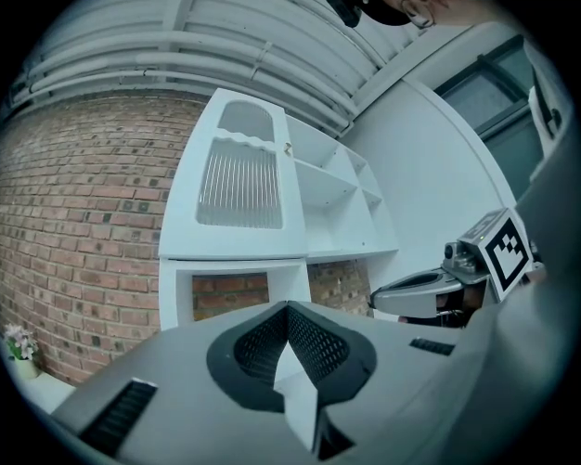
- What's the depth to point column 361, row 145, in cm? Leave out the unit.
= 120.5
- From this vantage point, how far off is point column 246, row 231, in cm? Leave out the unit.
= 26.7
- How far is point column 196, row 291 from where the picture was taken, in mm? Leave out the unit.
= 426
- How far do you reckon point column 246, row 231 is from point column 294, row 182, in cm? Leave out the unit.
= 20.2
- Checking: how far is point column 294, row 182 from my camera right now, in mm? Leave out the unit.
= 376
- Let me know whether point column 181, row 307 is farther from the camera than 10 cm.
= yes
